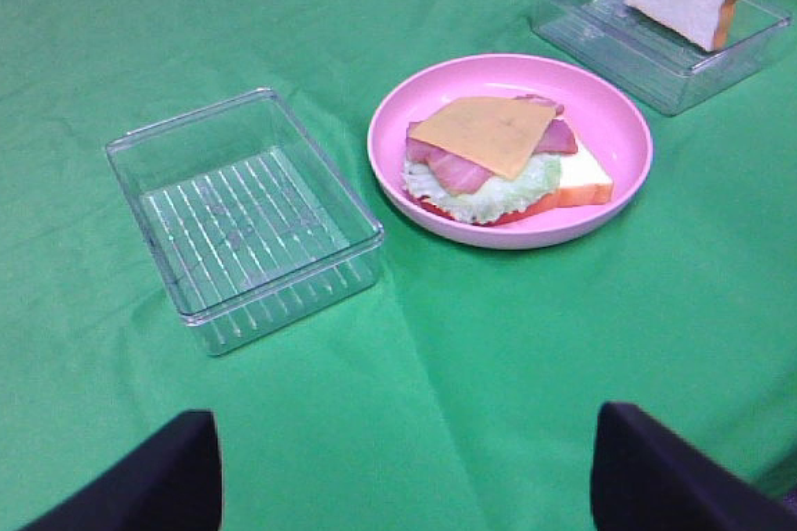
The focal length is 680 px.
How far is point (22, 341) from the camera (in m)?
0.441
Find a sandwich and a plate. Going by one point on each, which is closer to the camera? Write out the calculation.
Sandwich: at (491, 160), depth ≈ 47.5 cm
Plate: at (607, 121), depth ≈ 54.1 cm
Comparison: 47.5 < 54.1
Closer to the camera: sandwich
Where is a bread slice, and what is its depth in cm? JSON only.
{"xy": [693, 3], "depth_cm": 61.3}
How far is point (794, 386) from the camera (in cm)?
40.8
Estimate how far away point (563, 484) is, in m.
0.368
